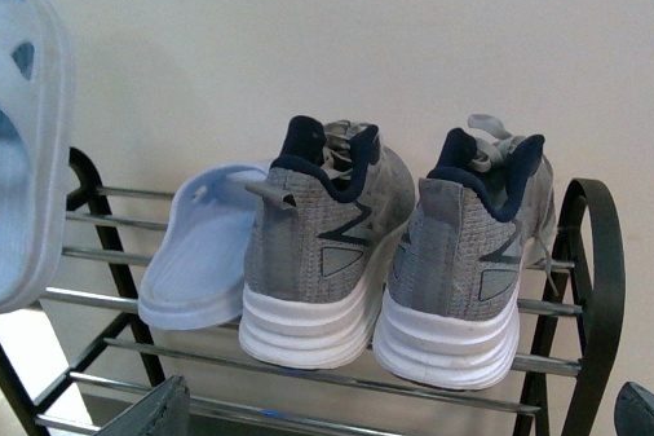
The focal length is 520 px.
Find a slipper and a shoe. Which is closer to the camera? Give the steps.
Slipper: pixel (193, 282), depth ≈ 35.2 cm
Shoe: pixel (447, 324), depth ≈ 27.1 cm
Depths: 27.1 < 35.2
Closer: shoe
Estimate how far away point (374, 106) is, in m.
0.50
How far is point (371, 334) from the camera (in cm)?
31.5
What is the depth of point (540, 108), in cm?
47.1
